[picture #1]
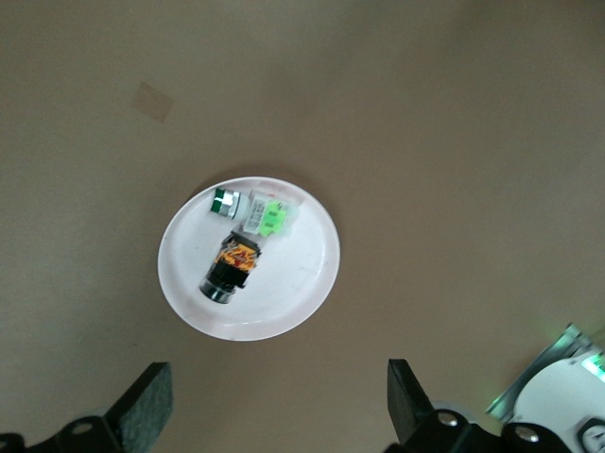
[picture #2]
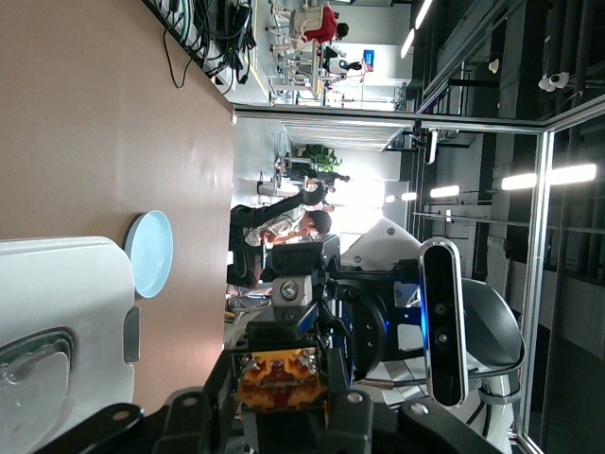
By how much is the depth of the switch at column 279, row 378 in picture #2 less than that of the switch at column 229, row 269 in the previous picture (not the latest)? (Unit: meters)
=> 0.205 m
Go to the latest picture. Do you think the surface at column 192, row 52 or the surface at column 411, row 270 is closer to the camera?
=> The surface at column 411, row 270
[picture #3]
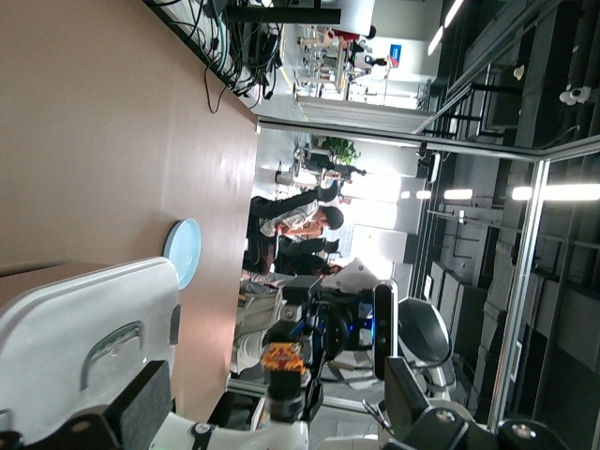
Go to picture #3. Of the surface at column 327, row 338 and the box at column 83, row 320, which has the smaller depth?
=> The box at column 83, row 320
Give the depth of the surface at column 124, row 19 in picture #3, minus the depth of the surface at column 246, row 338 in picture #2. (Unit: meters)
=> 0.422 m
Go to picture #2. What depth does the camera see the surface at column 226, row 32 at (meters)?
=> 1.081 m
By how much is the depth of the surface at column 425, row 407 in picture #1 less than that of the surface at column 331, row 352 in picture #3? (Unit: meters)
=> 0.329 m
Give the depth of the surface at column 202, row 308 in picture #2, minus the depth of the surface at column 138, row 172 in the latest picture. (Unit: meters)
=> 0.488 m
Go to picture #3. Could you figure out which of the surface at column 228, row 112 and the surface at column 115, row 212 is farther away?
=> The surface at column 228, row 112
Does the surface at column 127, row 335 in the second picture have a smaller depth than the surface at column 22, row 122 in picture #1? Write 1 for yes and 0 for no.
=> 0
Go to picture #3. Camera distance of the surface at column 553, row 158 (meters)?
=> 1.309 m
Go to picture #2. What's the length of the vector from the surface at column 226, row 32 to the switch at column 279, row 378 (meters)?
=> 1.155 m
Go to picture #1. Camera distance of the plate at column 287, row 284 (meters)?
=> 0.413 m
